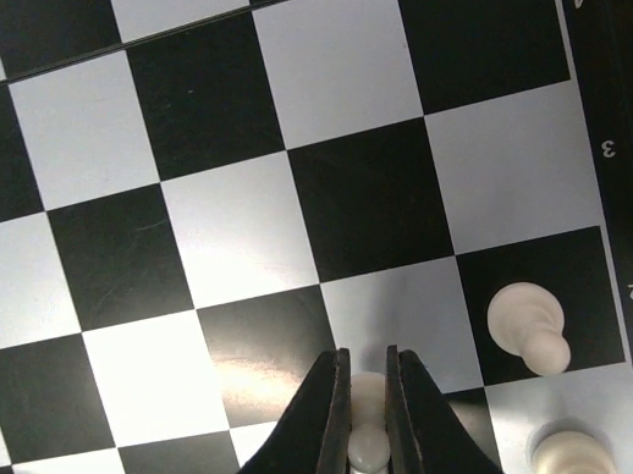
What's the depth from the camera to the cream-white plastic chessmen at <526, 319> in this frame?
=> ~4 in
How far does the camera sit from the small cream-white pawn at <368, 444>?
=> ~3 in
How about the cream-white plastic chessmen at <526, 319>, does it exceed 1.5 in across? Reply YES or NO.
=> NO
